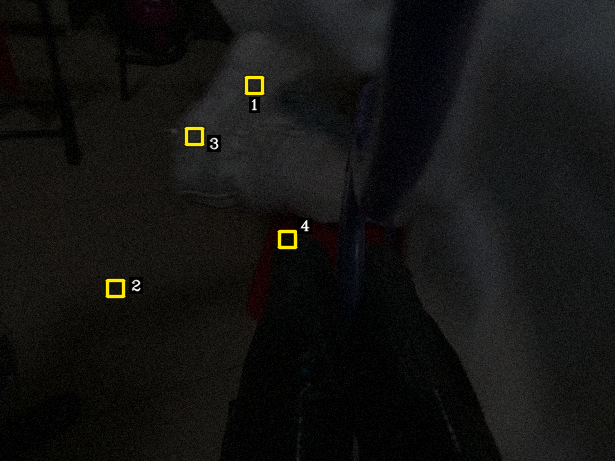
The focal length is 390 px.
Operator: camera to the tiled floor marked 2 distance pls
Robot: Around 86.8 centimeters
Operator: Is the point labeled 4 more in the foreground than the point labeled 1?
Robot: Yes
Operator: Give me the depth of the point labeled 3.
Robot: Around 22.0 centimeters
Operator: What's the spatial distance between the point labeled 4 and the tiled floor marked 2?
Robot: Around 90.9 centimeters
